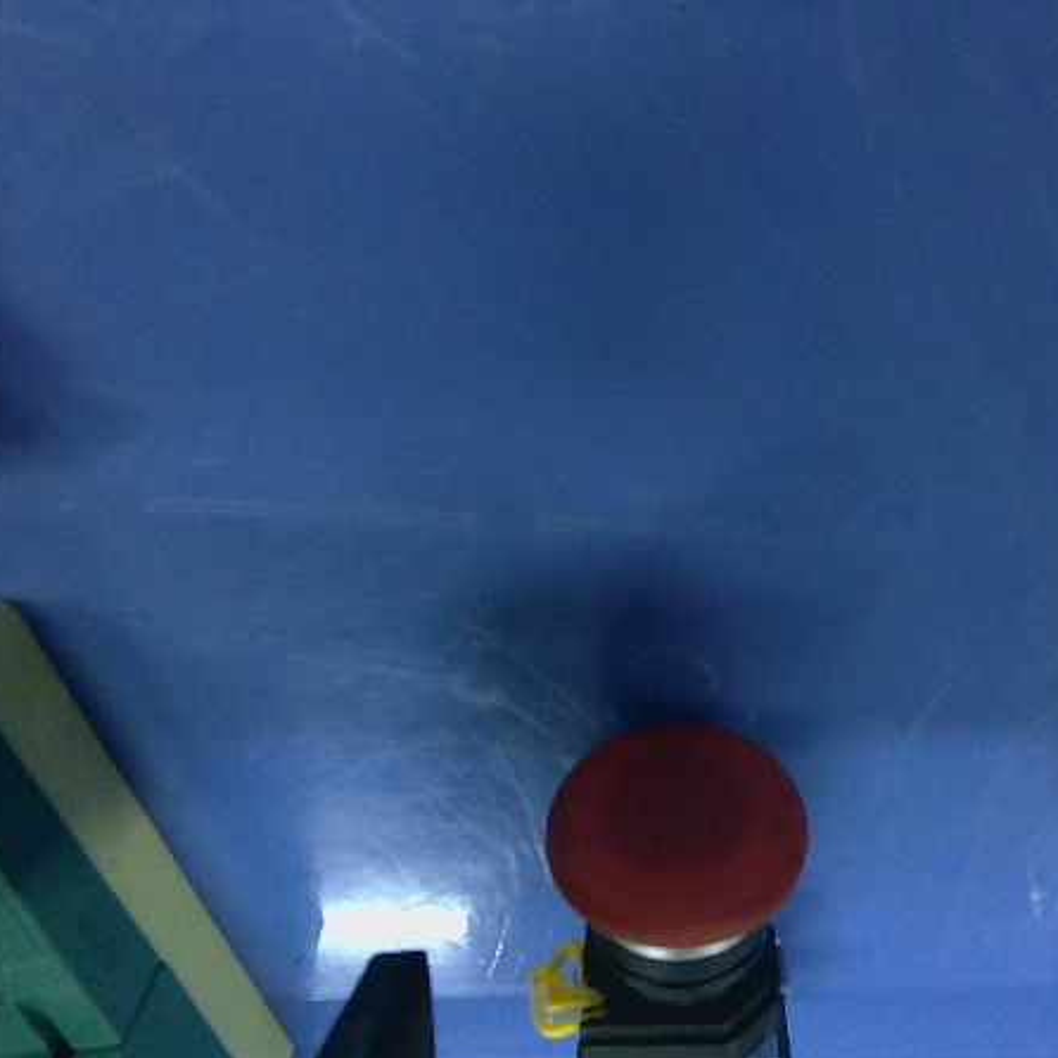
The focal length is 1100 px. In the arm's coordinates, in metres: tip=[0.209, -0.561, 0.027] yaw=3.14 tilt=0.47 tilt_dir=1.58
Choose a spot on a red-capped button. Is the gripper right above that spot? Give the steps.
Red-capped button: at (679, 829)
Spot straight below the gripper: (757, 953)
Offset right in the image ≈ -0.011 m
Offset up in the image ≈ 0.020 m
Image right, in the arm's axes = (cos(yaw), sin(yaw)) = (cos(3.14), sin(3.14)) = (-1.000, 0.002)
Image up, in the arm's axes = (-sin(yaw), cos(yaw)) = (-0.002, -1.000)
Move = offset right × image right + offset up × image up = -0.011 × (-1.000, 0.002) + 0.020 × (-0.002, -1.000) = (0.011, -0.020) m
Goal = tip + move = (0.209, -0.561) + (0.011, -0.020) = (0.220, -0.581) m
Distance to move = √(0.011² + (-0.020)²) = 0.023 m
Lined up (within 0.02 m)? 0.023 ≥ 0.02, so no
